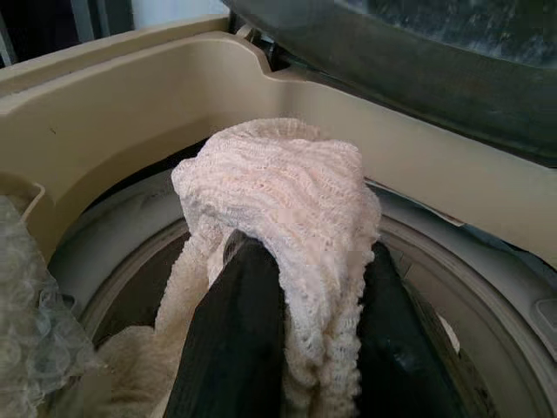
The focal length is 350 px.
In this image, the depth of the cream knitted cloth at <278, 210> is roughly 6.6 centimeters.
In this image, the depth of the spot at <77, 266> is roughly 25.1 centimeters.
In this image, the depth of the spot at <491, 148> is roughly 23.6 centimeters.
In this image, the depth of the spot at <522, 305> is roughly 32.1 centimeters.
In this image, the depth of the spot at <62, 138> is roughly 22.0 centimeters.
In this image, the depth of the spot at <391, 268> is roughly 6.5 centimeters.
